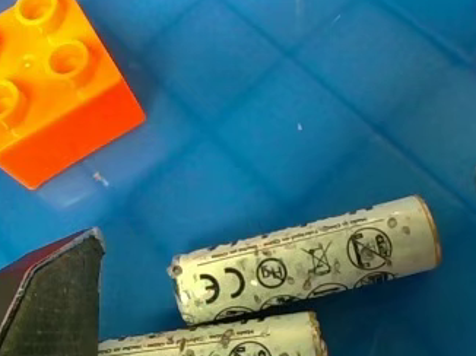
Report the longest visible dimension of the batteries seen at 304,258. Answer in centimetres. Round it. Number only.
5
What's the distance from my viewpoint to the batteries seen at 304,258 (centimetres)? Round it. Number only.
11
